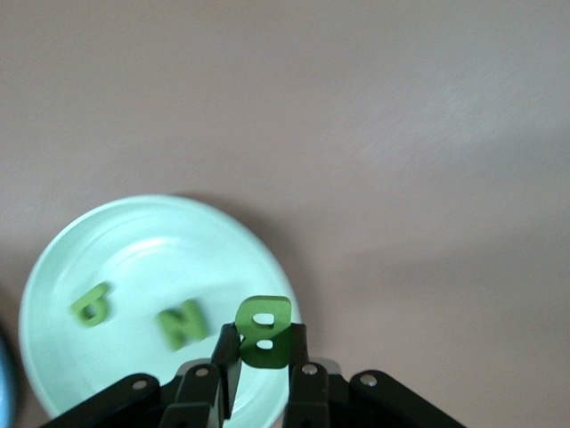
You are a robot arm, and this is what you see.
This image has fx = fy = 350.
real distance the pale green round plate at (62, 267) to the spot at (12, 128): 12 cm
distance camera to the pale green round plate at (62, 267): 25 cm
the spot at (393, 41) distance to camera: 23 cm
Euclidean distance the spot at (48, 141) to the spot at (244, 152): 15 cm
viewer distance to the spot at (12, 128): 26 cm
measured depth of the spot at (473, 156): 23 cm
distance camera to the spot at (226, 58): 24 cm
